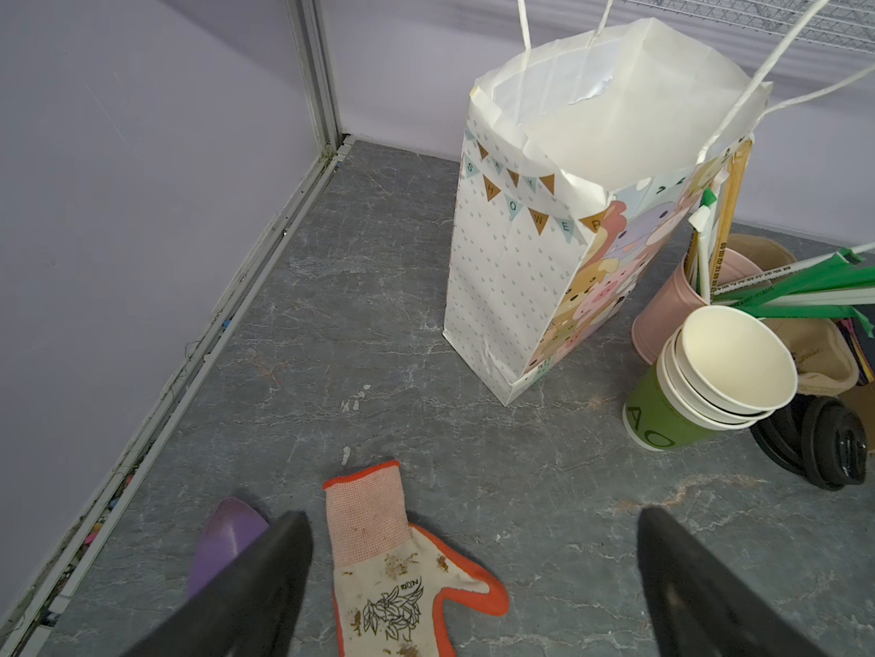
### Would nudging the orange-and-white glove @ [399, 571] a little to the right in the camera's view make the gap between the orange-and-white glove @ [399, 571] and the gripper larger or smaller?
a. larger b. smaller
b

### If a detector's box for the purple scoop @ [235, 525] landed squarely on the orange-and-white glove @ [399, 571], is the box displaced to the left or right of where it belongs?
a. right b. left
a

### If the hand sits mid-frame, which side of it, left or right, has less room to spare because of the purple scoop @ [235, 525]?
a. right b. left
b

